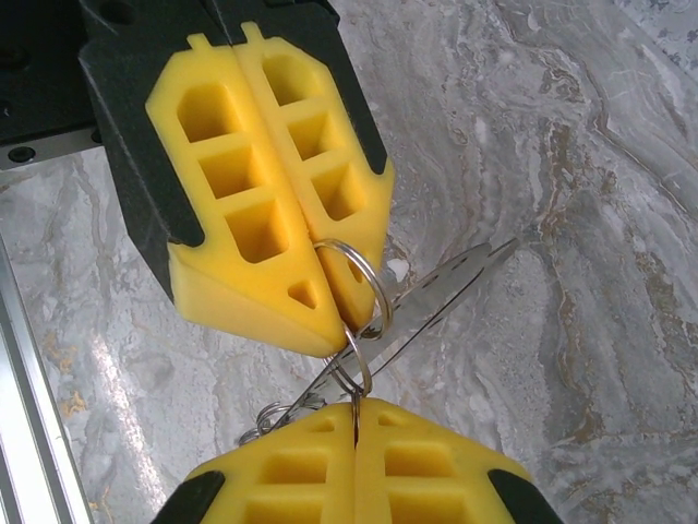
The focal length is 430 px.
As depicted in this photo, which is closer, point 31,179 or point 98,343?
point 98,343

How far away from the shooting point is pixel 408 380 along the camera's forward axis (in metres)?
0.345

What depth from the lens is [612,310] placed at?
37.8cm

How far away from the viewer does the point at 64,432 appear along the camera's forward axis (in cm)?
31.5

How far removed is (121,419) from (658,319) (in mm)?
458

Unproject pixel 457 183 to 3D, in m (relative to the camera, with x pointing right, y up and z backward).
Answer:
(0.104, 0.077, -0.415)

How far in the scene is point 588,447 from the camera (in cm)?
33.5

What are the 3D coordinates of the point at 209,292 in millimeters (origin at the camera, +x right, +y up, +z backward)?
(-26, -6, -80)

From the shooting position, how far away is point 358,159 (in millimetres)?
92

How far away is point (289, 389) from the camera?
0.337 metres

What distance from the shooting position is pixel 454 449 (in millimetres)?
69

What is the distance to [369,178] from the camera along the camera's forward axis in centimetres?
9.2

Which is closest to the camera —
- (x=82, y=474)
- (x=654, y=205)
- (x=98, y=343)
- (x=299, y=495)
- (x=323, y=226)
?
(x=299, y=495)

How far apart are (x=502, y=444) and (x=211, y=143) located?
0.335 metres

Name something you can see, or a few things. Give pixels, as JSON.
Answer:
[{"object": "smaller ring", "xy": [365, 372]}, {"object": "flat steel tag", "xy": [447, 289]}, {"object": "keyring", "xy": [365, 278]}]

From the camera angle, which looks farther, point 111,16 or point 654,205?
point 654,205

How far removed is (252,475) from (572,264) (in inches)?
15.57

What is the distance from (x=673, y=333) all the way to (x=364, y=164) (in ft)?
1.337
